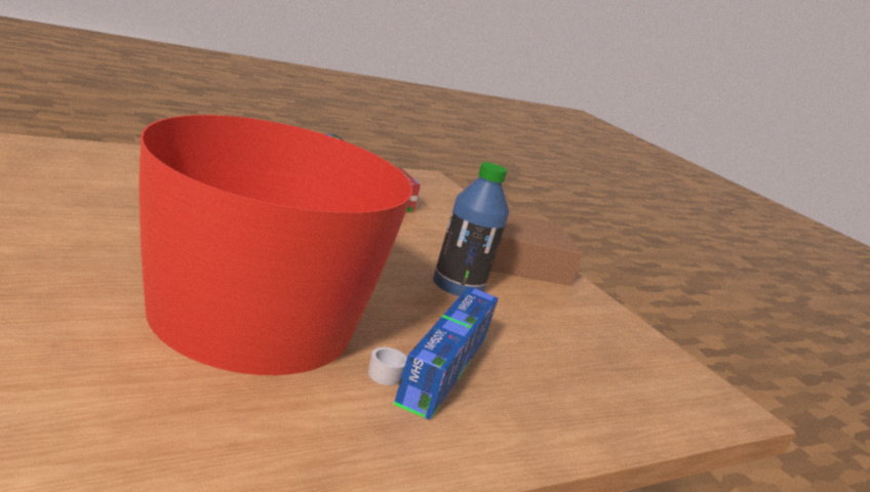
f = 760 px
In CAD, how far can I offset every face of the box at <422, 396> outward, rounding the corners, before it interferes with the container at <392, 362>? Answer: ~0.7 cm
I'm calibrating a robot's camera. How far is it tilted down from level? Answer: ~21 degrees
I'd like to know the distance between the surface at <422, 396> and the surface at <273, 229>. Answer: ~18.7 cm
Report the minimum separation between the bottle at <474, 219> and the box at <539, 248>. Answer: ~4.0 cm
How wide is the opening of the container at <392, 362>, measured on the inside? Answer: ~2.6 cm
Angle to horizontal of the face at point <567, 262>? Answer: ~90 degrees
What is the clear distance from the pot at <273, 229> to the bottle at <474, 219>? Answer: ~13.8 cm
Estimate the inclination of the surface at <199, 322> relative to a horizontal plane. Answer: ~80 degrees
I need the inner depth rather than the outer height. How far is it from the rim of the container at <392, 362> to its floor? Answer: ~1.5 cm
